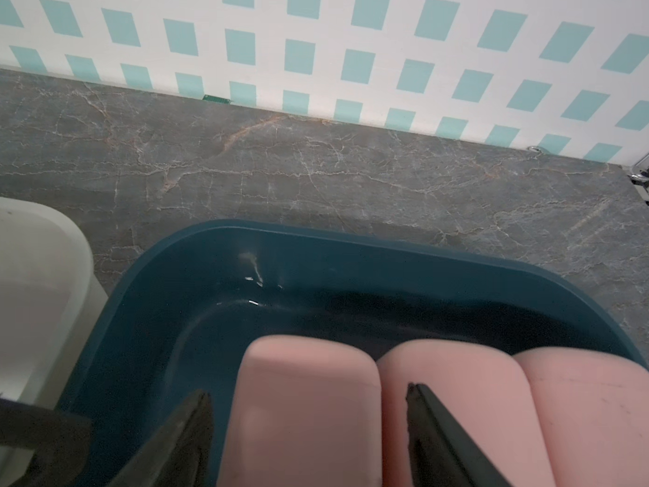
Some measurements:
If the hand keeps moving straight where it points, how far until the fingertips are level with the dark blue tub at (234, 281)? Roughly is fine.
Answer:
10 cm.
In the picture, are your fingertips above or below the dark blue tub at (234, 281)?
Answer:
The fingertips appear below the dark blue tub at (234, 281) in the picture.
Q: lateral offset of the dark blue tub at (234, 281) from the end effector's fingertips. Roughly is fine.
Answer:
5 cm left or so.
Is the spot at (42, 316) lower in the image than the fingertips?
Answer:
No.
